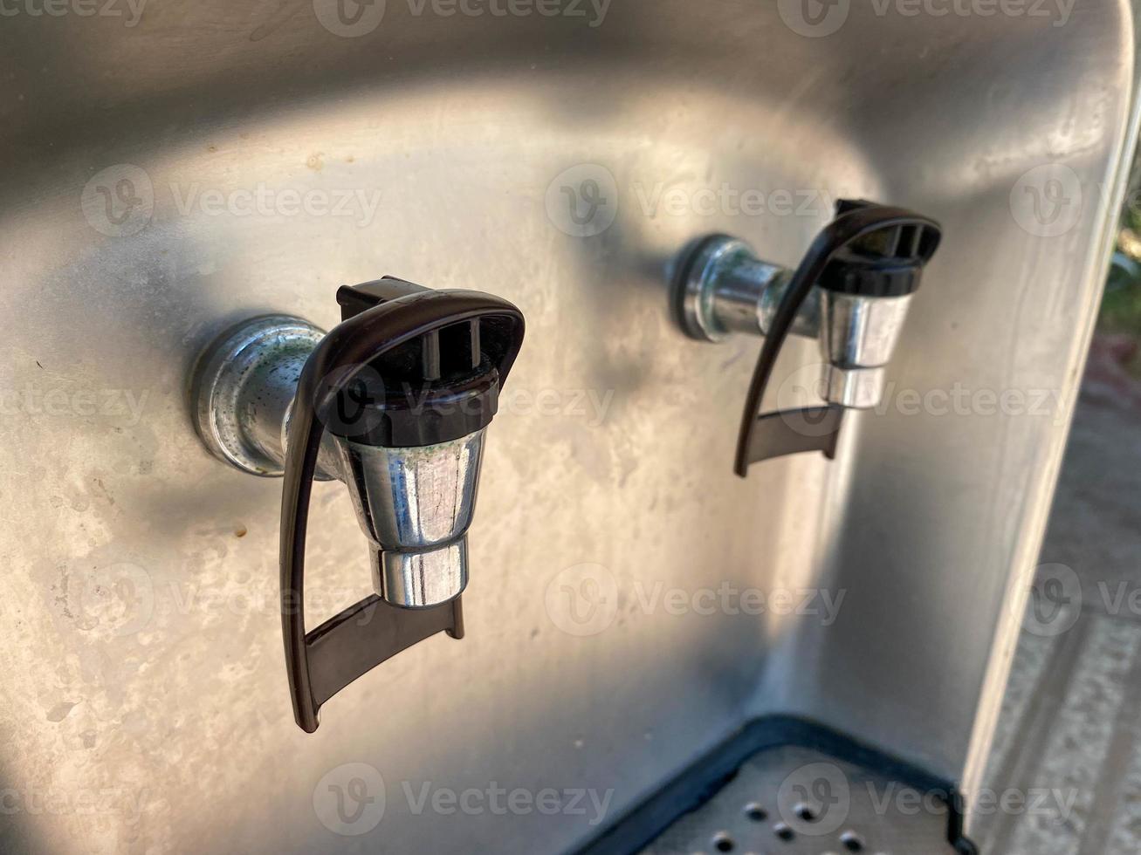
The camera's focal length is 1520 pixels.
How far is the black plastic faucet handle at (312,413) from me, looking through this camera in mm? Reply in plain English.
About 284 mm from the camera.
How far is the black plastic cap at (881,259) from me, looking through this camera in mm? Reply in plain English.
About 384 mm from the camera.
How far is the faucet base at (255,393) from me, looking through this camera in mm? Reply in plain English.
About 327 mm from the camera.
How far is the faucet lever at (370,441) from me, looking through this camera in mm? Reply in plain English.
About 289 mm from the camera.
